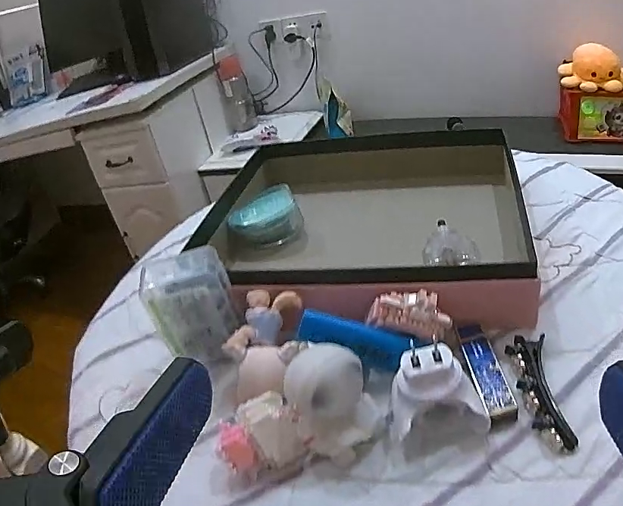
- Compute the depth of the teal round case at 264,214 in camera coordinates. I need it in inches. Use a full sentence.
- In this image, the depth of the teal round case at 264,214 is roughly 17.7 inches.
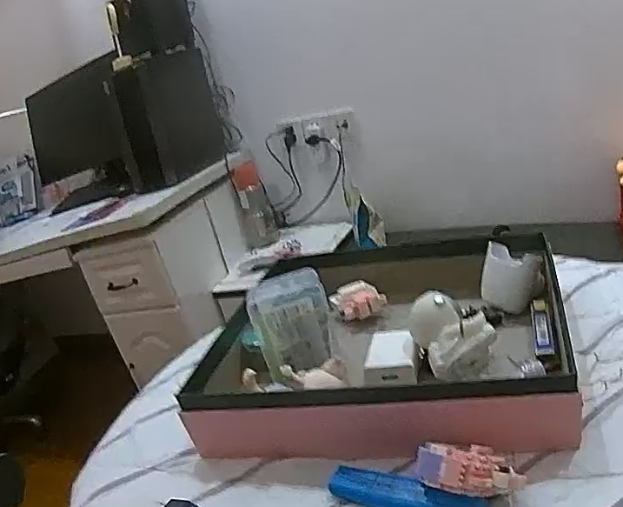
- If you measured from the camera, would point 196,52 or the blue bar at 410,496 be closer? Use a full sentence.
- Of the two, point 196,52 and the blue bar at 410,496, the one nearest the camera is the blue bar at 410,496.
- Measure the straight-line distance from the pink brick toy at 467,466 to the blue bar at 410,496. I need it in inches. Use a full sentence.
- The distance of the pink brick toy at 467,466 from the blue bar at 410,496 is about 1.7 inches.
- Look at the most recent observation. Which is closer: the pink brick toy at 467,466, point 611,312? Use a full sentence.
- Between the pink brick toy at 467,466 and point 611,312, the one that comes first in depth is the pink brick toy at 467,466.
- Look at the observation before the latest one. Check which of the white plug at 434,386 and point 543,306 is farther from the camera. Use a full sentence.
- Between the white plug at 434,386 and point 543,306, the one lying at greater depth is point 543,306.
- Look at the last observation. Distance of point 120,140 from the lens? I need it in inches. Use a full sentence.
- By my estimate, point 120,140 is 56.9 inches from the camera.
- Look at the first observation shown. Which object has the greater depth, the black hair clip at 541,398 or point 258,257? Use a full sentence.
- Between the black hair clip at 541,398 and point 258,257, the more distant from the lens is point 258,257.
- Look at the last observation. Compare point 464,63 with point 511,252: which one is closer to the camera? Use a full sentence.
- Between point 464,63 and point 511,252, the one closer to the camera is point 511,252.
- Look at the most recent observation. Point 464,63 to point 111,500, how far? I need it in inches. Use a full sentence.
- As the crow flies, point 464,63 to point 111,500 is 53.1 inches.
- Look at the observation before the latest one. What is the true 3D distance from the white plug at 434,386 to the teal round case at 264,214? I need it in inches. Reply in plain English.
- Straight-line distance, the white plug at 434,386 to the teal round case at 264,214: 10.2 inches.
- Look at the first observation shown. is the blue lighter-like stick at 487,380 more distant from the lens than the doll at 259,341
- No
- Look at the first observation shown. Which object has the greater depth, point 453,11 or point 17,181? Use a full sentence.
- Of the two, point 453,11 and point 17,181, the farther is point 17,181.
